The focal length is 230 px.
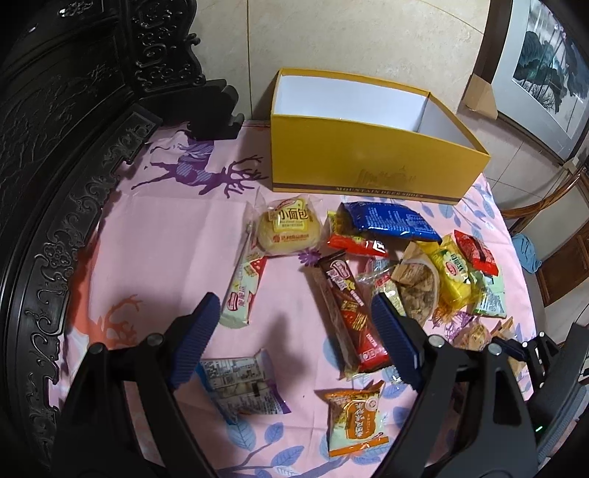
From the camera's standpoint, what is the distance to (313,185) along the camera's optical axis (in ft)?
0.993

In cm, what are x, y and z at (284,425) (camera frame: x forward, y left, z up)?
(15.4, 0.9, -17.9)

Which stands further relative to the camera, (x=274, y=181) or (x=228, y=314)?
(x=274, y=181)

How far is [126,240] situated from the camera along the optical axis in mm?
255

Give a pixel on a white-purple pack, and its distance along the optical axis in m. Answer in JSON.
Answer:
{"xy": [243, 386], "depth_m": 0.161}

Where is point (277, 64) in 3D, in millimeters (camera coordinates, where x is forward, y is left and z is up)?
(339, 31, 321)

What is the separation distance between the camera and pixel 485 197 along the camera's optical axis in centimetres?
34.6

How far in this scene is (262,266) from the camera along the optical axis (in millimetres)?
242

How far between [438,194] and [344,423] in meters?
0.340

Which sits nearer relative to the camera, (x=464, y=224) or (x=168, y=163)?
(x=464, y=224)

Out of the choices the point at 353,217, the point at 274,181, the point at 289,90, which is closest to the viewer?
the point at 353,217

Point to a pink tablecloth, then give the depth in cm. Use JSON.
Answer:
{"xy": [162, 235], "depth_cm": 26.4}

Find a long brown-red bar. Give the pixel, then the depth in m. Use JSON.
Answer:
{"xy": [350, 313], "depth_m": 0.187}

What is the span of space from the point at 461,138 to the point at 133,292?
0.546 m

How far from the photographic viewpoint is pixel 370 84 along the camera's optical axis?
1.177 feet

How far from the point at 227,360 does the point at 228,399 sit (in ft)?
0.128

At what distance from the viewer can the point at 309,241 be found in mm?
243

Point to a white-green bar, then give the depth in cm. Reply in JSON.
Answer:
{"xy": [243, 291], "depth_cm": 21.9}

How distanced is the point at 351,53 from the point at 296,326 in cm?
45.3

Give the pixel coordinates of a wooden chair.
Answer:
(537, 206)

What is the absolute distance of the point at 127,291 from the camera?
21.7cm

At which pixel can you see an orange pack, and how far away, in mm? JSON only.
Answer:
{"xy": [353, 419], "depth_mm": 149}

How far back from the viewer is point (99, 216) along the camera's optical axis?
0.217 metres
